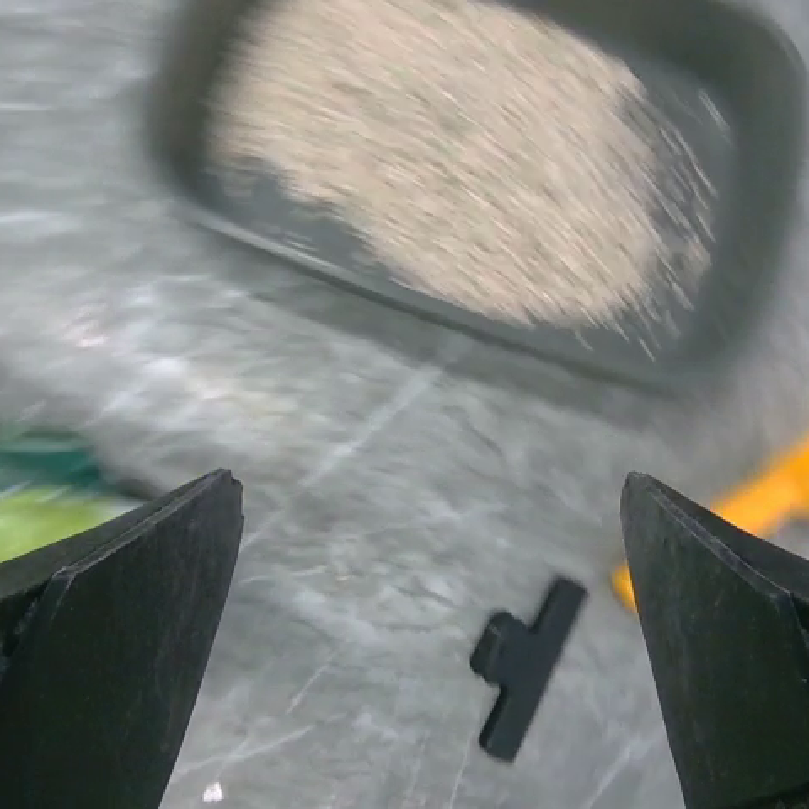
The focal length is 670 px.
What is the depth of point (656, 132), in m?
0.437
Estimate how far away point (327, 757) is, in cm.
33.9
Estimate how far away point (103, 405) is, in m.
0.357
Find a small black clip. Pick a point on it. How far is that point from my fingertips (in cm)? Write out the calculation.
Where the fingertips would meet: pixel (428, 483), depth ≈ 14.9 cm
Small black clip: pixel (516, 656), depth ≈ 34.8 cm
Forward = object depth − fingertip depth = 34.8 − 14.9 = 19.9 cm
Right of the fingertips ≈ 3.9 cm
Down from the fingertips ≈ 11.6 cm
Straight-line distance = √(forward² + right² + down²) = √(19.9² + 3.9² + 11.6²) = 23.4 cm
